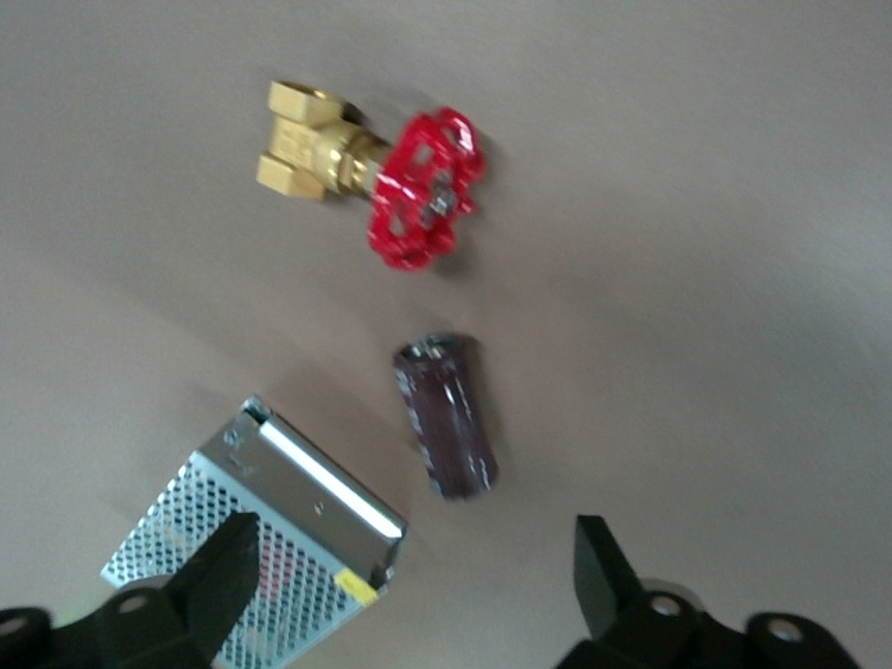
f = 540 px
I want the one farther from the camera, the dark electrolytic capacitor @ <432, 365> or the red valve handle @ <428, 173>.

the dark electrolytic capacitor

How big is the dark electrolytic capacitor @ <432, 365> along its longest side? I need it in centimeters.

6.6 cm

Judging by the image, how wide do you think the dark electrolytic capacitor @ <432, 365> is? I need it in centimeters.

2.6 cm

